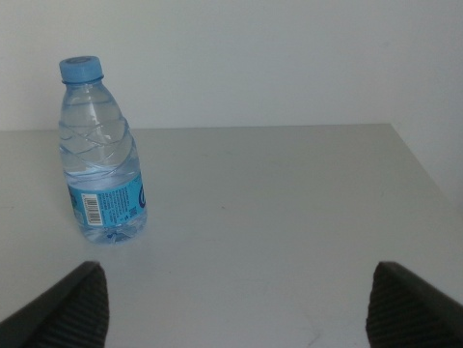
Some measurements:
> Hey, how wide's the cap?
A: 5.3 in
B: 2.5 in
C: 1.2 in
C
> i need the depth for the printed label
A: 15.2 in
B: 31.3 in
A
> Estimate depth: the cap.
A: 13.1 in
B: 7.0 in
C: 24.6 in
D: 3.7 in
A
